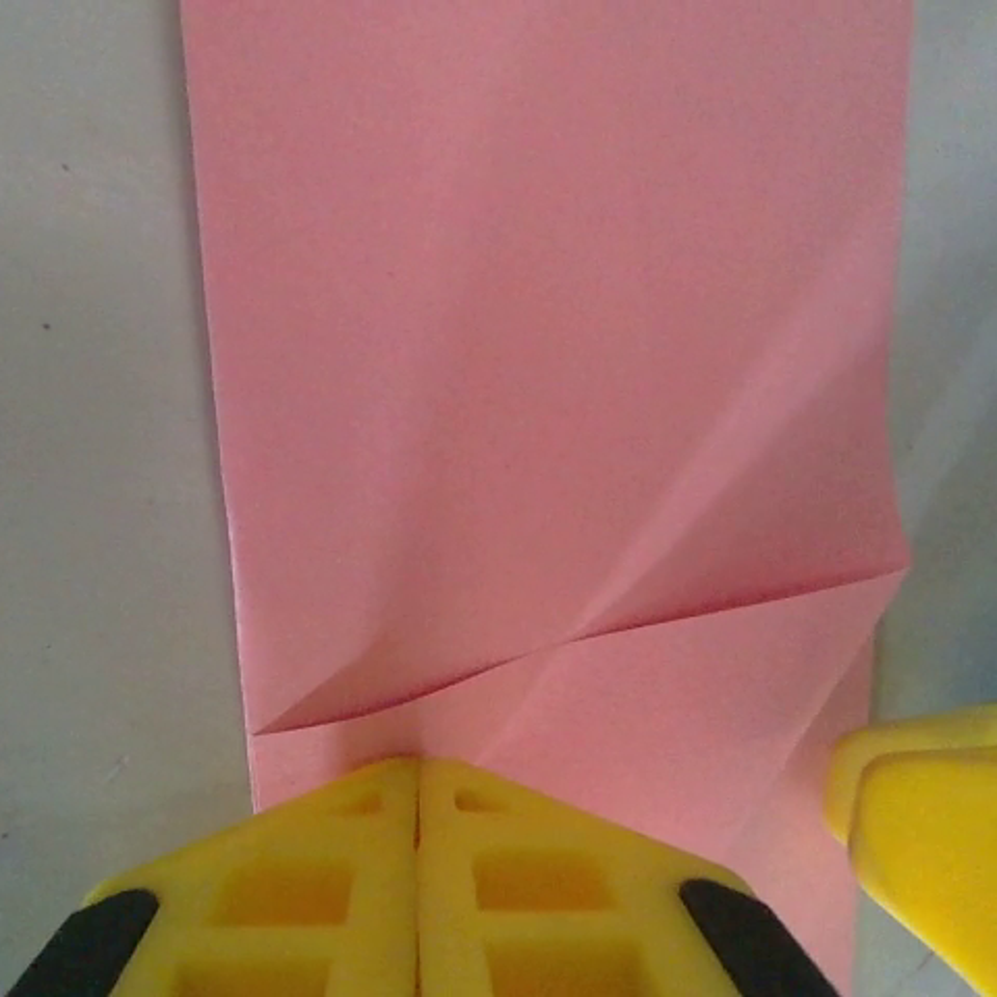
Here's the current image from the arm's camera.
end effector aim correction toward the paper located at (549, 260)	14 millimeters to the right / 56 millimeters up
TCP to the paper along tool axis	24 millimeters
